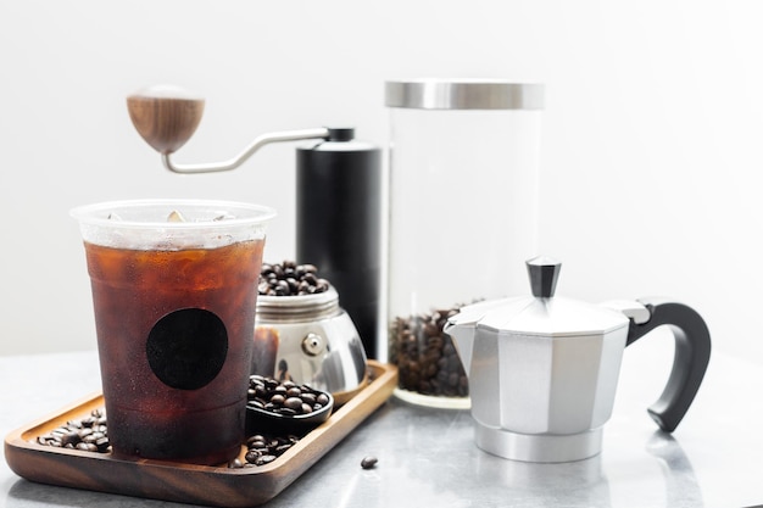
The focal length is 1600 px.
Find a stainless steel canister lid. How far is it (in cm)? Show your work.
Pixel: (463, 94)
Edges: (385, 93), (542, 95)
Apparent size = sqrt((542 - 385)^2 + (95 - 93)^2) = 157 px
Real size: about 10.2 cm
Depth = focal length * real size / apparent size = 1600 * 10.2 / 157 = 103.9 cm
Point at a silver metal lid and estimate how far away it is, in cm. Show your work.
Pixel: (541, 310)
Edges: (449, 319), (624, 314)
Apparent size = sqrt((624 - 449)^2 + (319 - 314)^2) = 175 px
Real size: about 10.4 cm
Depth = focal length * real size / apparent size = 1600 * 10.4 / 175 = 95.1 cm
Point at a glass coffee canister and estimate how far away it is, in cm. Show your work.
Pixel: (456, 218)
Edges: (424, 403), (478, 82)
Apparent size = sqrt((478 - 424)^2 + (403 - 82)^2) = 326 px
Real size: about 22.0 cm
Depth = focal length * real size / apparent size = 1600 * 22.0 / 326 = 108.0 cm
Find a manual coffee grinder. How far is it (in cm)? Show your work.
Pixel: (317, 194)
Edges: (151, 87), (380, 262)
Apparent size = sqrt((380 - 151)^2 + (262 - 87)^2) = 288 px
Real size: about 20.1 cm
Depth = focal length * real size / apparent size = 1600 * 20.1 / 288 = 111.7 cm
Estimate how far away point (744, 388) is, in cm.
111.5
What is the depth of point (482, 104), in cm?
103.6
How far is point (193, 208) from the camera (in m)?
0.942
